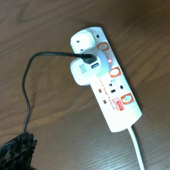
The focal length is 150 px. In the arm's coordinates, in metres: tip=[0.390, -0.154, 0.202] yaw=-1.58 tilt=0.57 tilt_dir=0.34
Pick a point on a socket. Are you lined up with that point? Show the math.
Socket: pixel (112, 90)
Spot straight below the gripper: (125, 113)
Offset right in the picture ≈ -0.024 m
Offset up in the picture ≈ 0.044 m
Picture right, in the arm's axes = (cos(yaw), sin(yaw)) = (cos(-1.58), sin(-1.58)) = (-0.009, -1.000)
Picture up, in the arm's axes = (-sin(yaw), cos(yaw)) = (1.000, -0.009)
Move = offset right × picture right + offset up × picture up = -0.024 × (-0.009, -1.000) + 0.044 × (1.000, -0.009) = (0.044, 0.024) m
Goal = tip + move = (0.390, -0.154) + (0.044, 0.024) = (0.434, -0.130) m
Distance to move = √(0.044² + 0.024²) = 0.050 m
Lined up (within 0.02 m)? 0.050 ≥ 0.02, so no
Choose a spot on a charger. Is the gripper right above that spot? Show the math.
Charger: pixel (25, 94)
Spot straight below the gripper: (125, 113)
Offset right in the picture ≈ -0.226 m
Offset up in the picture ≈ 0.035 m
Picture right, in the arm's axes = (cos(yaw), sin(yaw)) = (cos(-1.58), sin(-1.58)) = (-0.009, -1.000)
Picture up, in the arm's axes = (-sin(yaw), cos(yaw)) = (1.000, -0.009)
Move = offset right × picture right + offset up × picture up = -0.226 × (-0.009, -1.000) + 0.035 × (1.000, -0.009) = (0.037, 0.226) m
Goal = tip + move = (0.390, -0.154) + (0.037, 0.226) = (0.427, 0.072) m
Distance to move = √(0.037² + 0.226²) = 0.229 m
Lined up (within 0.02 m)? 0.229 ≥ 0.02, so no
